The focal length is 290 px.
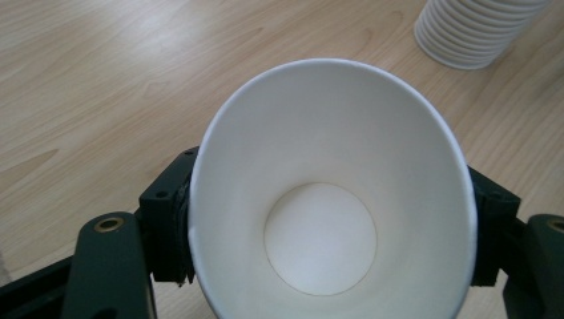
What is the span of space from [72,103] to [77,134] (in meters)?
0.028

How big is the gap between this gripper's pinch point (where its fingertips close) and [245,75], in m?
0.132

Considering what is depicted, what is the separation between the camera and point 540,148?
8.15 inches

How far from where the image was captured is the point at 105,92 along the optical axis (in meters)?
0.203

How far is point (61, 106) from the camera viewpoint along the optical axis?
0.638ft

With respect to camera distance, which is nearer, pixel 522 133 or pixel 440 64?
pixel 522 133

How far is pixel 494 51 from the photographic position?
22.2cm

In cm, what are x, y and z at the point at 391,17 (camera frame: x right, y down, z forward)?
(10.0, -12.9, 26.1)

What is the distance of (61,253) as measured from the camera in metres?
0.154

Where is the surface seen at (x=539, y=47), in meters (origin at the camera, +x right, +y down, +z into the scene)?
(0.230, -0.101, 0.257)

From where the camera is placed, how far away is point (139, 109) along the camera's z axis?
0.198 m

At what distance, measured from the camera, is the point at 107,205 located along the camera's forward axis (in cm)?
16.7

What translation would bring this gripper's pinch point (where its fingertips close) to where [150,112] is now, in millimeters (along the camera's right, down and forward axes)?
(-100, -40, 84)

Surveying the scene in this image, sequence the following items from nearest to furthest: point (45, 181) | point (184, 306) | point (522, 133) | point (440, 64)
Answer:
point (184, 306) < point (45, 181) < point (522, 133) < point (440, 64)

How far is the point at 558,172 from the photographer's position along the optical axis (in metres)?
0.199

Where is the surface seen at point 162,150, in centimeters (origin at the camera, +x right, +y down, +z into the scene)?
(-7.7, -0.6, 18.5)

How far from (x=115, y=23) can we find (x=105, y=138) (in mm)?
111

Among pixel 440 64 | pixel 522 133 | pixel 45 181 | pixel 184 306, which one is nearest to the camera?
pixel 184 306

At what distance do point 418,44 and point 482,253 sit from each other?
224 mm

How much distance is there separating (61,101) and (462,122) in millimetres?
285

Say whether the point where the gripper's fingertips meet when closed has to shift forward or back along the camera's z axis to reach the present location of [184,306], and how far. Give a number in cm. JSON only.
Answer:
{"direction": "forward", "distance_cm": 3.3}

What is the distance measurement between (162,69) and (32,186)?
0.112 metres

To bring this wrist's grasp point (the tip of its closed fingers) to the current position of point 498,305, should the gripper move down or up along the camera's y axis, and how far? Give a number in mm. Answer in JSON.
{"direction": "down", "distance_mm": 73}

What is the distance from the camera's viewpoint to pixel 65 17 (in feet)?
0.761

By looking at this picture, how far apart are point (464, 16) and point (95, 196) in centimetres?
27.3

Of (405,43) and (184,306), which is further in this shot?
(405,43)
